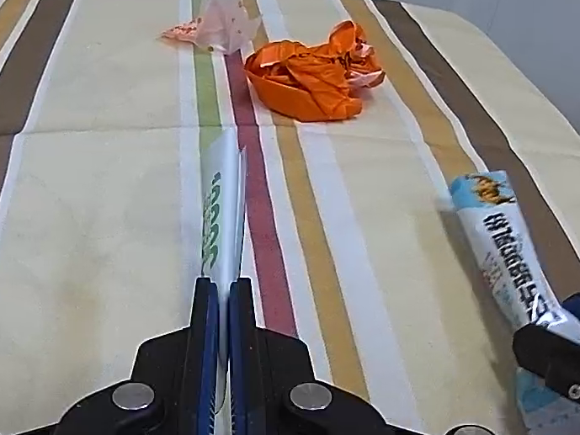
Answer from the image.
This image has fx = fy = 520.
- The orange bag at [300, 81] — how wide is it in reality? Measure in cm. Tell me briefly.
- Edge to edge, the orange bag at [300, 81] spans 4.3 cm.
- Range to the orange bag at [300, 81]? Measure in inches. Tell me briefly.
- In this image, the depth of the orange bag at [300, 81] is roughly 10.9 in.
